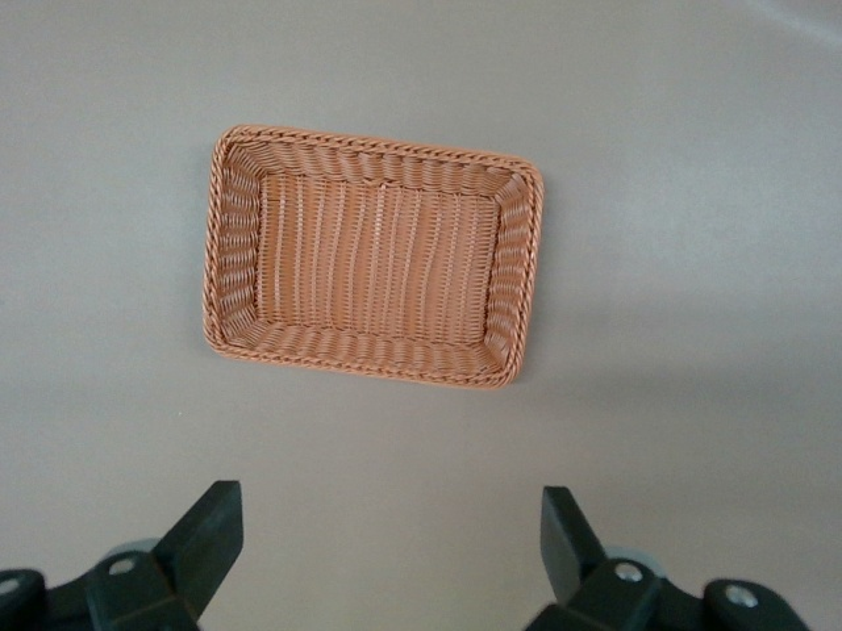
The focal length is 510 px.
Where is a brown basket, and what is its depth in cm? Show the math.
Pixel: (366, 255)
Edges: (208, 237), (533, 275)
Span in pixels = sqrt((533 - 208)**2 + (275 - 237)**2) = 327 px
Real span ~ 34.1 cm
Distance = focal length * real span / span in pixels = 510 * 34.1 / 327 = 53.2 cm
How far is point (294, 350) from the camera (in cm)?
55.8
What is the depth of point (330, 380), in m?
0.614
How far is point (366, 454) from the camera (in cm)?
62.5
